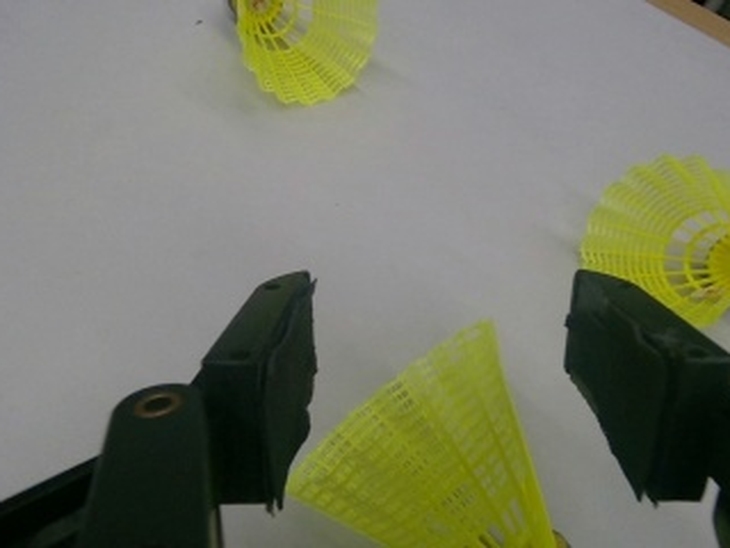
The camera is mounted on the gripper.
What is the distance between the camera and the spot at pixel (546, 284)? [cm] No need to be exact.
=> Depth: 19cm.
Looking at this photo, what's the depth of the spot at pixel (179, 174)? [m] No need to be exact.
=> The camera is 0.20m from the spot at pixel (179, 174).
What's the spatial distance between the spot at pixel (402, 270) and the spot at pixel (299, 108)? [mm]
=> About 96mm, straight-line.
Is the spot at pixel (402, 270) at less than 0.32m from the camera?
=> yes
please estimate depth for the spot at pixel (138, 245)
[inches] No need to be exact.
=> 7in or so.
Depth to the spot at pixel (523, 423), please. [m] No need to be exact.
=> Depth: 0.16m.
